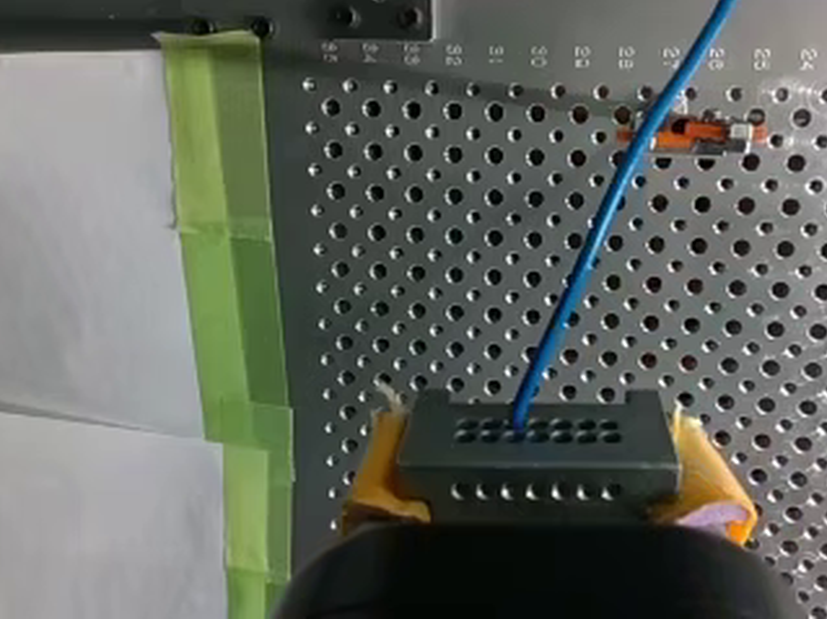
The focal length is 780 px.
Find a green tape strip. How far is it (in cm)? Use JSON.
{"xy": [213, 63], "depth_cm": 38.0}
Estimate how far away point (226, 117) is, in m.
0.39
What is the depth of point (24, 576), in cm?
50.7
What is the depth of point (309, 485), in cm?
44.4
